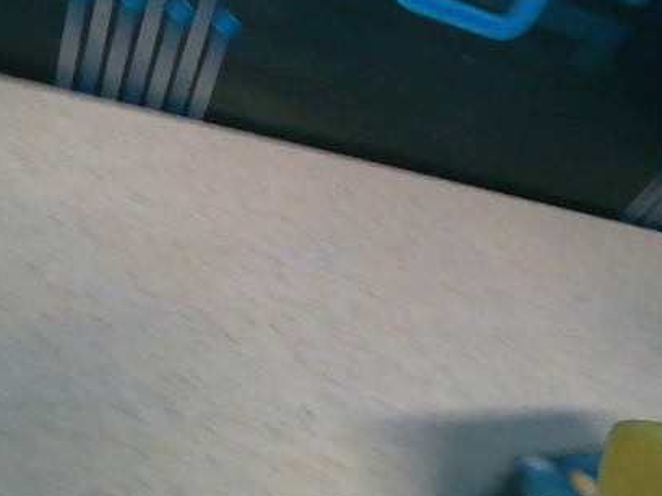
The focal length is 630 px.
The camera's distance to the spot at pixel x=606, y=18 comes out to 22 inches.
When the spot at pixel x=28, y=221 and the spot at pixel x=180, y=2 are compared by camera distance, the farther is the spot at pixel x=180, y=2.
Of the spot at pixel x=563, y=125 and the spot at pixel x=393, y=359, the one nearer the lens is the spot at pixel x=393, y=359.
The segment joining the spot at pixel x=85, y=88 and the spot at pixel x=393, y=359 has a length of 13 inches.
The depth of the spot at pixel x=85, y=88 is 20 inches.
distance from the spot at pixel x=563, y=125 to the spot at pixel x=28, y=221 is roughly 19 inches
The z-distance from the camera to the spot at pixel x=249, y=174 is 20 inches.
